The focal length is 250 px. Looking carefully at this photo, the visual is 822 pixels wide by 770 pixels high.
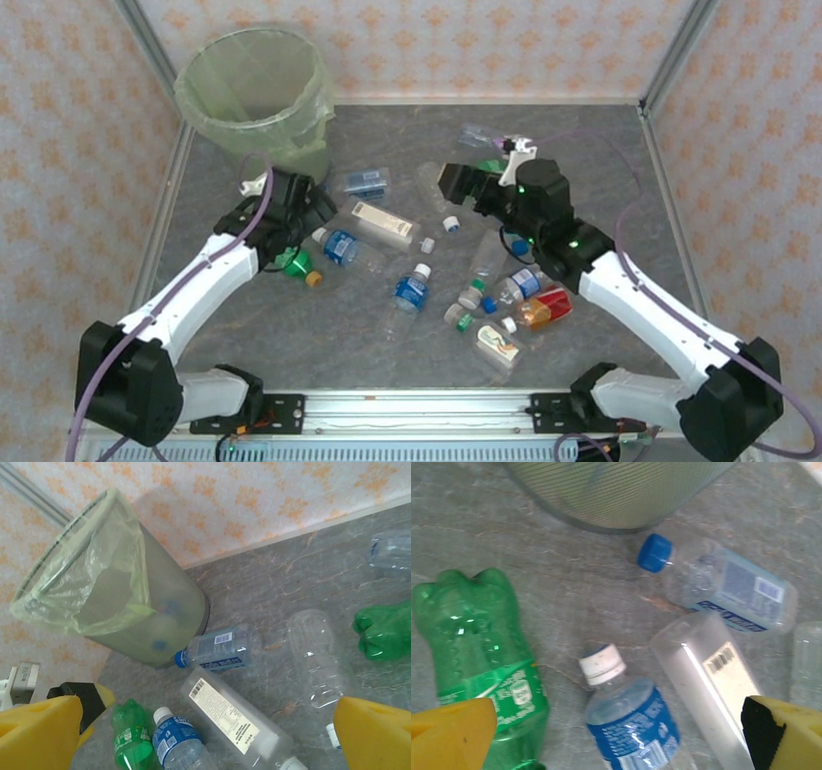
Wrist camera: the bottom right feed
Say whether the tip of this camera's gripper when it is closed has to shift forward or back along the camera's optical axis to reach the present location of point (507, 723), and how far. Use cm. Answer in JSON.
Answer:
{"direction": "forward", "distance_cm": 5.0}

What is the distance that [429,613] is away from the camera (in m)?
0.147

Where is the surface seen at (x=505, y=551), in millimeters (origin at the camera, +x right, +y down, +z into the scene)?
(-91, -55, 212)

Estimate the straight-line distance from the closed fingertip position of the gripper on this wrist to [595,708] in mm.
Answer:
99

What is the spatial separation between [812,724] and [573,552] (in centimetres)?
20.7

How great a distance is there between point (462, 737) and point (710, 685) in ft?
0.575

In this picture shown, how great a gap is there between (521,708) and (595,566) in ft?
0.457

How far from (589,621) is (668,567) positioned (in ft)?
0.287

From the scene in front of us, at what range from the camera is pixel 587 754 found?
0.706ft

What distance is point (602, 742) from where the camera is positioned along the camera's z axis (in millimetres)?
175

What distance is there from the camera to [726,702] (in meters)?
0.201

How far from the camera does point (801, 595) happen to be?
332mm

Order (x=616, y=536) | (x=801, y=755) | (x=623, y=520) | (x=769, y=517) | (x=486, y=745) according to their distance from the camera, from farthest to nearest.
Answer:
(x=769, y=517), (x=616, y=536), (x=623, y=520), (x=486, y=745), (x=801, y=755)

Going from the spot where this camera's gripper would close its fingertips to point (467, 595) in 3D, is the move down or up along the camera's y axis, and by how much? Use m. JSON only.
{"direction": "up", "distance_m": 0.048}

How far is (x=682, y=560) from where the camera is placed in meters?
0.223

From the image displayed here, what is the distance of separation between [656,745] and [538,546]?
184 millimetres

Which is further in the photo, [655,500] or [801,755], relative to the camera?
[655,500]

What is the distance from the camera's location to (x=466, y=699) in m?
0.140

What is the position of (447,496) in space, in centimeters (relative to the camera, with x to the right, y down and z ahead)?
(-13.4, -9.7, 20.2)

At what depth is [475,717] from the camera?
3.34 inches

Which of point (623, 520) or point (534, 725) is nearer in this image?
point (534, 725)

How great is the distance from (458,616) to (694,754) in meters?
0.243

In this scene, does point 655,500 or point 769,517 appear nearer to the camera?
point 655,500

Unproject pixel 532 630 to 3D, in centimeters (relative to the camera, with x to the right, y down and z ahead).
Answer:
(-6.8, 1.2, 21.2)

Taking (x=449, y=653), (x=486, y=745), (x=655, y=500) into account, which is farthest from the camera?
(x=655, y=500)

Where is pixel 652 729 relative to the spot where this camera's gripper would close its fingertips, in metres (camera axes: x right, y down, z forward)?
(0.025, 0.041, 0.076)

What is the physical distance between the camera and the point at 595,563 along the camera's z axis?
238 mm
